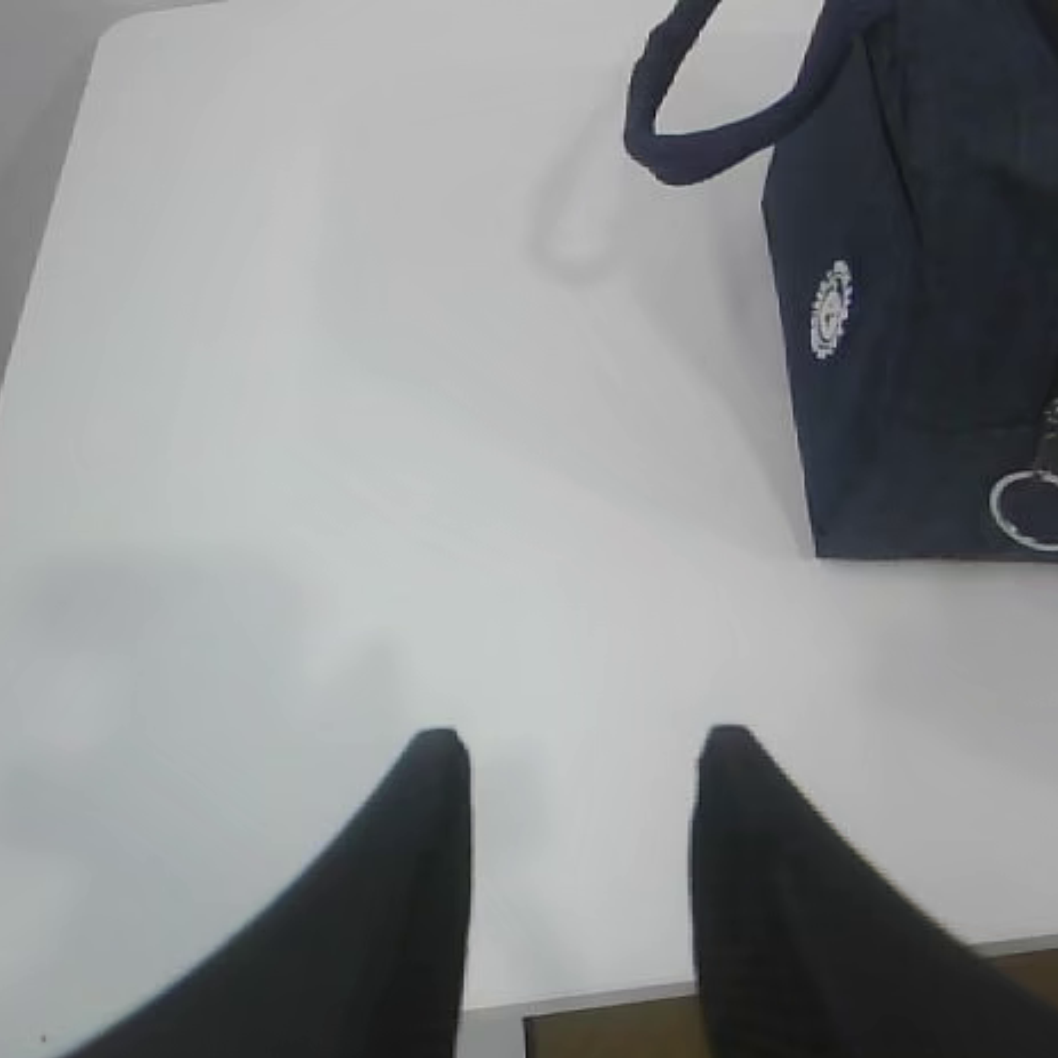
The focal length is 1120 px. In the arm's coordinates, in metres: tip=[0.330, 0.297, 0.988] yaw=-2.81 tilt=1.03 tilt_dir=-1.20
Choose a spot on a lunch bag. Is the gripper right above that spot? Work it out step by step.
Lunch bag: pixel (1004, 275)
Going straight down, the gripper lands: below the image
Gap right in the image ≈ 0.112 m
Gap up in the image ≈ 0.190 m
Image right, in the arm's axes = (cos(yaw), sin(yaw)) = (cos(-2.81), sin(-2.81)) = (-0.946, -0.326)
Image up, in the arm's axes = (-sin(yaw), cos(yaw)) = (0.326, -0.946)
Move = gap right × image right + gap up × image up = 0.112 × (-0.946, -0.326) + 0.190 × (0.326, -0.946) = (-0.044, -0.216) m
Target = tip + move = (0.330, 0.297) + (-0.044, -0.216) = (0.286, 0.081) m
Distance to move = √((-0.044)² + (-0.216)²) = 0.220 m
Lined up (within 0.02 m)? 0.220 ≥ 0.02, so no
